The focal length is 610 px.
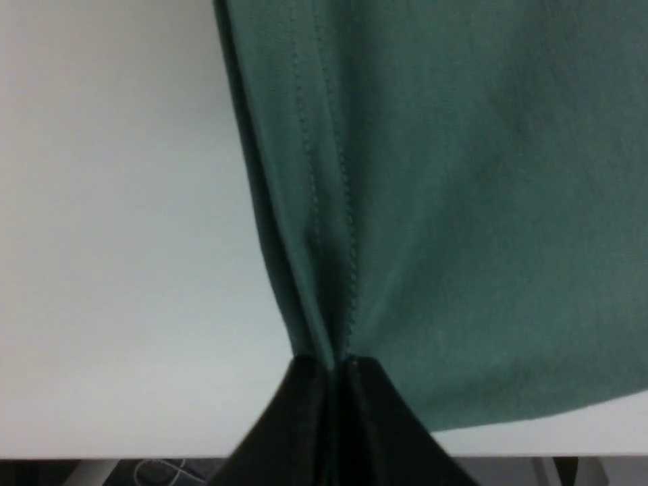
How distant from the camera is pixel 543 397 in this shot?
0.634 ft

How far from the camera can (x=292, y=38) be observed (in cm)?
17.2

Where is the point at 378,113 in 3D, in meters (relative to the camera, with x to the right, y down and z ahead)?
(0.015, -0.037, 0.172)

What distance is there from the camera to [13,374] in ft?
0.811

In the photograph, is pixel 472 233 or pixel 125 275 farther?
pixel 125 275

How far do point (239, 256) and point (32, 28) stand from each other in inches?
3.88

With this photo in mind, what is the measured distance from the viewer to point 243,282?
216 millimetres

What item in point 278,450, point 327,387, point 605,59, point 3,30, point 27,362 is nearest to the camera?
point 278,450

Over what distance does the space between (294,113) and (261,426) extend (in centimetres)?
10.8

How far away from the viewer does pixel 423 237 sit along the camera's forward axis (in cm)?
17.9

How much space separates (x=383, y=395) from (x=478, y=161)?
98mm

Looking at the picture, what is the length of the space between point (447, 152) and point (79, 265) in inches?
5.48

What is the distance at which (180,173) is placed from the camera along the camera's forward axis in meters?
0.205

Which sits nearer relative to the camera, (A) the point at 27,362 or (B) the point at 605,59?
(B) the point at 605,59

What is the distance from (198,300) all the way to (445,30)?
4.86 inches

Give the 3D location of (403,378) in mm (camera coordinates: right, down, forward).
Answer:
(24, 41, 185)

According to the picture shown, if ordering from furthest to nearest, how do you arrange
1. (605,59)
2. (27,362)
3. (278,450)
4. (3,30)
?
(27,362) → (3,30) → (605,59) → (278,450)

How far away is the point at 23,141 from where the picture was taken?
0.211m

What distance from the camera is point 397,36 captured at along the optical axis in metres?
0.168

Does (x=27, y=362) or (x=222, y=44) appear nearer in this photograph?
(x=222, y=44)

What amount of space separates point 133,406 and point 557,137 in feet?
0.604

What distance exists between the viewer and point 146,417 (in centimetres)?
24.3

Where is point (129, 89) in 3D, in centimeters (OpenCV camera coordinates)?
(-6.3, -5.0, 19.9)
